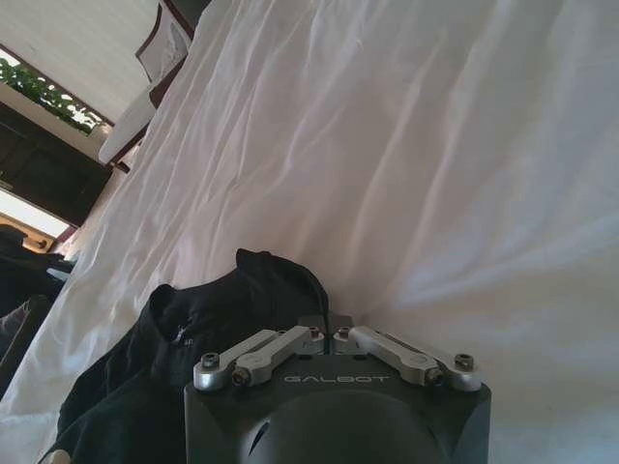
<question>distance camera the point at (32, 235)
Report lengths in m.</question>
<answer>About 4.1 metres.</answer>
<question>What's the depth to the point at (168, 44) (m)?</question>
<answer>About 2.7 metres.</answer>
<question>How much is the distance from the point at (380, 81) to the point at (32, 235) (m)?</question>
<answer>About 4.9 metres.</answer>
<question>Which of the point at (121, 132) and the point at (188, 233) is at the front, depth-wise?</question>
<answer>The point at (188, 233).</answer>
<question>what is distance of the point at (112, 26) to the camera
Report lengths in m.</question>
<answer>About 3.1 metres.</answer>
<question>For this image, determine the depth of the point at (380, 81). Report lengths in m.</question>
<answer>About 0.3 metres.</answer>
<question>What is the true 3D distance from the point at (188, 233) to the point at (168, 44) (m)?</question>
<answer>About 2.8 metres.</answer>
